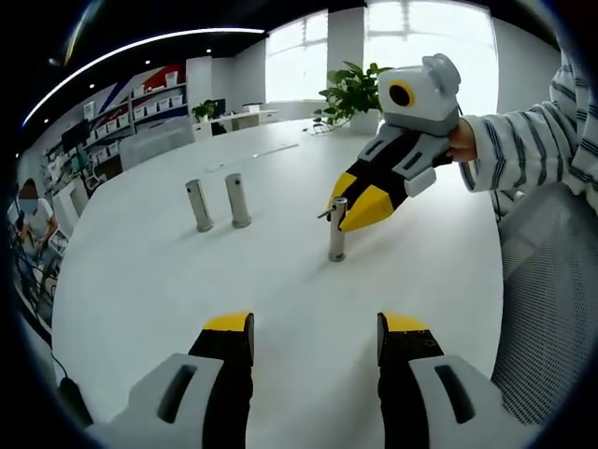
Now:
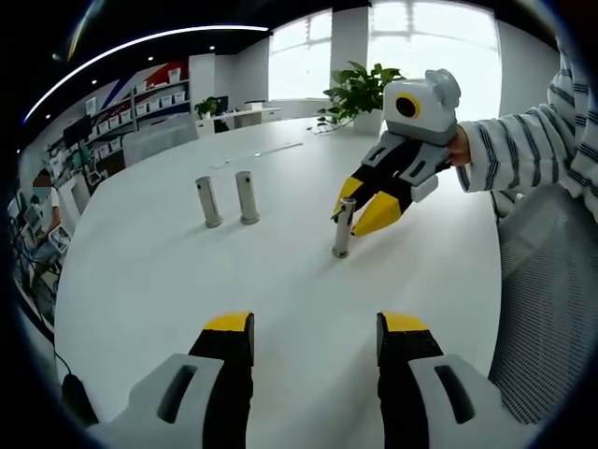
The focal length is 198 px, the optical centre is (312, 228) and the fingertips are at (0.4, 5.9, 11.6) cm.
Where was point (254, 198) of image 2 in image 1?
[245, 201]
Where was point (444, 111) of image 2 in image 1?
[442, 98]
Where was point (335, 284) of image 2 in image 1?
[331, 288]
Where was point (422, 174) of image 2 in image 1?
[417, 166]
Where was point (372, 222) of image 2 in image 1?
[359, 216]
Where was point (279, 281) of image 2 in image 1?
[272, 284]
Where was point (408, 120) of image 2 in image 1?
[403, 109]
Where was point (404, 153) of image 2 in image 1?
[401, 146]
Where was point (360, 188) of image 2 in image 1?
[353, 184]
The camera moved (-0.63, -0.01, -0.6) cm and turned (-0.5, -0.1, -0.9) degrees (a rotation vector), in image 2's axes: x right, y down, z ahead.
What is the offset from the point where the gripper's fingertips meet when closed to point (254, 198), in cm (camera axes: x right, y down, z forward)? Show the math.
Same point in image 1: (245, 201)
Lens distortion: small
Without the rotation = (245, 201) rotated by (0.5, 0.1, 0.9) degrees = (246, 198)
Shift in x = 246 - 254 = -8 px, too small to triangulate
Depth by eye ≈ 23.6 cm
Right of the camera ≈ -7.2 cm
Down from the camera ≈ -3.7 cm
From the fingertips = (right, down, depth) - fingertips = (-7.2, -3.7, 23.6) - (0.4, 5.9, 11.6) = (-7.6, -9.6, 12.0) cm
Between the fingers? no
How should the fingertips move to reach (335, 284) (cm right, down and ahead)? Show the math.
Same point in image 1: (331, 288)
Lens distortion: small
Without the rotation = (331, 288) rotated by (0.5, 0.1, 0.9) degrees = (330, 286)
Shift in x = 330 - 335 = -5 px, too small to triangulate
Depth by eye ≈ 17.4 cm
Right of the camera ≈ 2.1 cm
Down from the camera ≈ 5.1 cm
From the fingertips = (right, down, depth) - fingertips = (2.1, 5.1, 17.4) - (0.4, 5.9, 11.6) = (1.7, -0.8, 5.8) cm
Between the fingers? no
